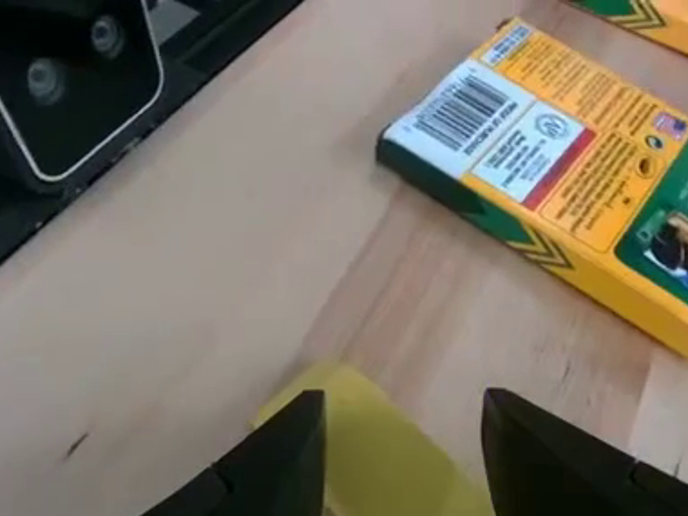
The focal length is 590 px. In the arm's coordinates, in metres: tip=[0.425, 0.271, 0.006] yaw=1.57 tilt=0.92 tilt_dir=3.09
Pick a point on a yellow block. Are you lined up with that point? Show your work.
Yellow block: pixel (406, 498)
Spot straight below the gripper: (408, 436)
Gap right in the image: about -0.001 m
Gap up in the image: about -0.012 m
Image right, in the arm's axes = (cos(yaw), sin(yaw)) = (cos(1.57), sin(1.57)) = (0.001, 1.000)
Image up, in the arm's axes = (-sin(yaw), cos(yaw)) = (-1.000, 0.001)
Move = gap right * image right + gap up * image up = -0.001 * (0.001, 1.000) + (-0.012) * (-1.000, 0.001) = (0.012, -0.001) m
Target = tip + move = (0.425, 0.271) + (0.012, -0.001) = (0.437, 0.270) m
Distance to move = sqrt(0.012^2 + (-0.001)^2) = 0.012 m
Lined up (within 0.02 m)? 0.012 < 0.02, so yes
